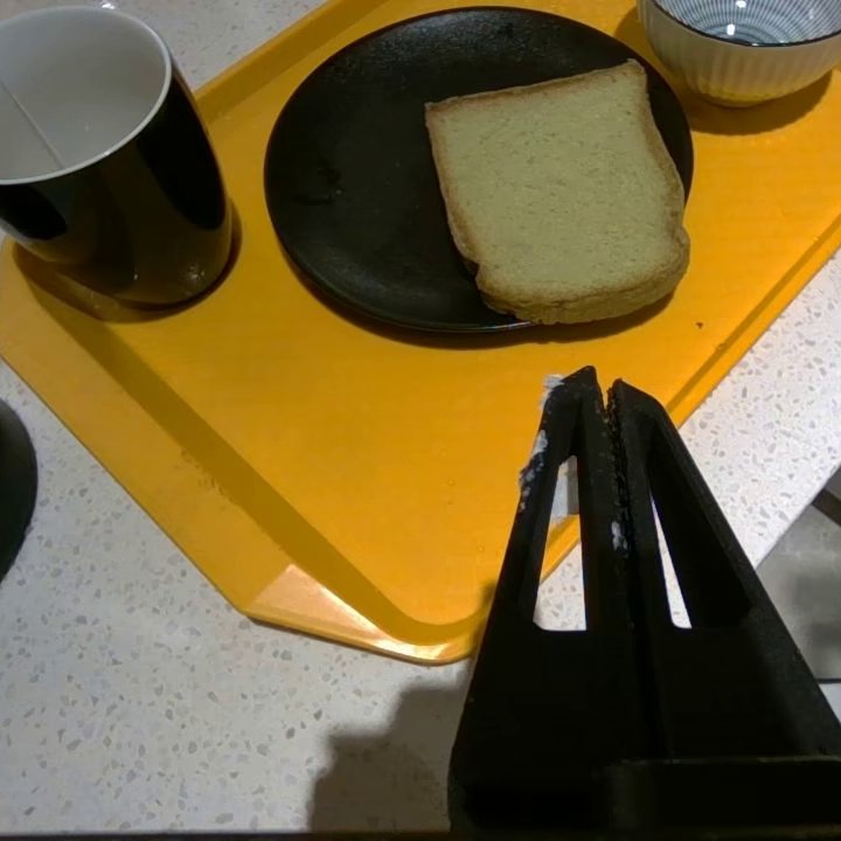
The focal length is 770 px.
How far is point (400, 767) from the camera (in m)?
0.27
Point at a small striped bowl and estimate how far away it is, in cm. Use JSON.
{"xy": [753, 48], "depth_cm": 33.2}
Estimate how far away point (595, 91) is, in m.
0.36
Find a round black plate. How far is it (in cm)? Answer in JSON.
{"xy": [347, 199], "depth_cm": 36.0}
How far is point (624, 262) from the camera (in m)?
0.31
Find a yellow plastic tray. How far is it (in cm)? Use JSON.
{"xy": [347, 489], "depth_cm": 30.8}
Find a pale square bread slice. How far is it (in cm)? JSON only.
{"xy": [556, 192], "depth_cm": 34.2}
